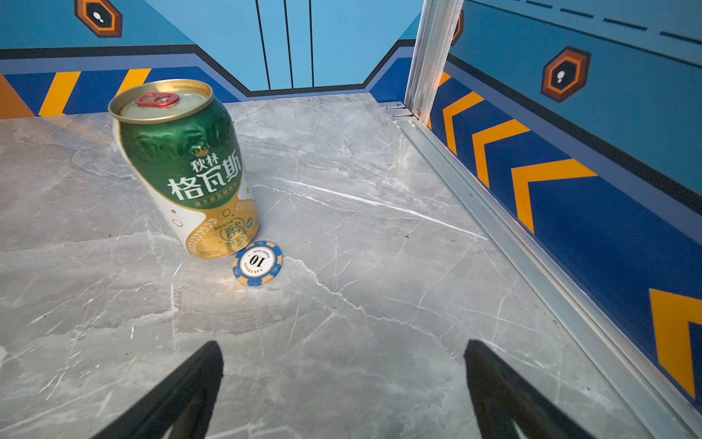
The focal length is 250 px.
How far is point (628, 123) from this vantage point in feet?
0.688

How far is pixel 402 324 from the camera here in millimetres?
181

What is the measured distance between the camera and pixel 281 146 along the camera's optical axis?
326 mm

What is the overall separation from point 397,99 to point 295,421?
0.483 m

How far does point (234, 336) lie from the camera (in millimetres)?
171

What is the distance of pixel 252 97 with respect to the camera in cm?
40.7

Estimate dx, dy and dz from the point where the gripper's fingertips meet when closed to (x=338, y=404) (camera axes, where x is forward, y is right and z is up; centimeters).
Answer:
(5.4, -0.2, -5.7)

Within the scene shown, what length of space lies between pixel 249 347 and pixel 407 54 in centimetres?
46.6

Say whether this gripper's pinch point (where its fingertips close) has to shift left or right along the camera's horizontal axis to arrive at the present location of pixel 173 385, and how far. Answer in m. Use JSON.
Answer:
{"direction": "left", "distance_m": 0.048}

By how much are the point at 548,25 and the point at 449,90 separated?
0.517 ft

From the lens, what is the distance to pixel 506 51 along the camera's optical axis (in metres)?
0.304

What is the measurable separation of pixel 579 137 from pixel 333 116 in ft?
0.977

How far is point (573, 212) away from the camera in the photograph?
26.0 centimetres

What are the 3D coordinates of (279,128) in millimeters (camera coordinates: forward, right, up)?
(356, -92, 114)

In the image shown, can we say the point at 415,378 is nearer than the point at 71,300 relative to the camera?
Yes

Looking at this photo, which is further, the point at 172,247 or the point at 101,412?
the point at 172,247

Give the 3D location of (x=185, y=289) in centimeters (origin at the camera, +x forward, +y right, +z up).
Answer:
(19.0, -12.2, -5.5)

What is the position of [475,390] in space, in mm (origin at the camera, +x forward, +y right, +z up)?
(87, 47, -59)

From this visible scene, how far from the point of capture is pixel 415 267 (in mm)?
214

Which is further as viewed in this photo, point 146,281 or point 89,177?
point 89,177

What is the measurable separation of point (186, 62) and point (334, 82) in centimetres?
22.2

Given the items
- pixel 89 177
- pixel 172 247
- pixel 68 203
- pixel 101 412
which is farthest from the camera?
pixel 89 177

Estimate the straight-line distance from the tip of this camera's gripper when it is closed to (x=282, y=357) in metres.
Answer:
0.089

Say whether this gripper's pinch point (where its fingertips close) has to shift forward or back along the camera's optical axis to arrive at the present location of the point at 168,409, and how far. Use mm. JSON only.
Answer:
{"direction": "back", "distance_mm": 27}

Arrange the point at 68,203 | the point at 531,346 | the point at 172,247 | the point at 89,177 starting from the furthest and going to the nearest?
the point at 89,177 > the point at 68,203 > the point at 172,247 > the point at 531,346

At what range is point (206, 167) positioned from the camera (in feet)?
0.491

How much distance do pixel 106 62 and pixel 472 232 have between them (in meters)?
0.497
